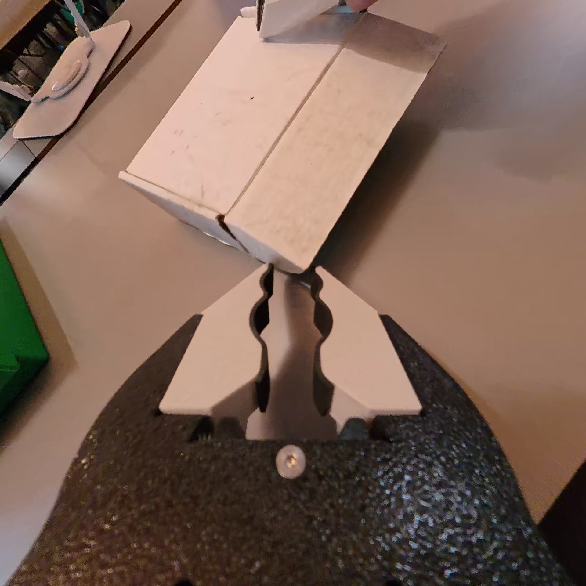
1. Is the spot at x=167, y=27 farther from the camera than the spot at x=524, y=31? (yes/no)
Yes.
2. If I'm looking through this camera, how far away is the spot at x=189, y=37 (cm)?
31
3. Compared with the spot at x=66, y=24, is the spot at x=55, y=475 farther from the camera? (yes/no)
No.
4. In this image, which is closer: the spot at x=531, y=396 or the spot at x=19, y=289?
spot at x=531, y=396
